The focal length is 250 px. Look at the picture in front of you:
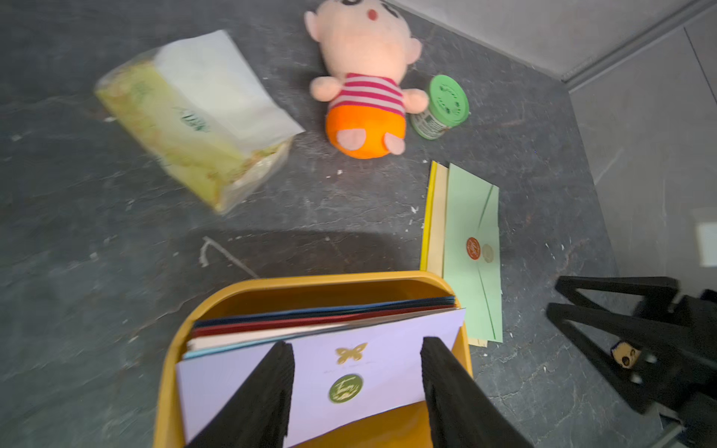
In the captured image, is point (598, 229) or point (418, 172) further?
point (598, 229)

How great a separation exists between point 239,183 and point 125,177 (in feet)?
0.32

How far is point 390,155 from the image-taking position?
0.34m

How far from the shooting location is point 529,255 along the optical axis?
418 millimetres

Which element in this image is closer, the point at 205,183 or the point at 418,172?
the point at 205,183

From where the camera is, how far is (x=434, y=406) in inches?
3.35

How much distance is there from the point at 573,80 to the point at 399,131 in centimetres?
64.7

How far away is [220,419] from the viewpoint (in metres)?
0.06

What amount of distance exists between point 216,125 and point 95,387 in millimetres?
204

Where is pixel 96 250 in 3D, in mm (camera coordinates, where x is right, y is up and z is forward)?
(-207, -27, 199)

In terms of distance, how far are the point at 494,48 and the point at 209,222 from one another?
624 mm

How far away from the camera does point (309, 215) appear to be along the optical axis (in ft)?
0.91

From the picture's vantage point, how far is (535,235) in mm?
437

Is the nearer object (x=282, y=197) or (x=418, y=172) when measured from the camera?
(x=282, y=197)

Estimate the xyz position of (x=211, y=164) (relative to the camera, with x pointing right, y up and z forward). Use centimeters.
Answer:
(-11.9, 3.8, 20.5)

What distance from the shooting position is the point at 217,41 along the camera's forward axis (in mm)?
233

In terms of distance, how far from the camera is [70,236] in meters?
0.19
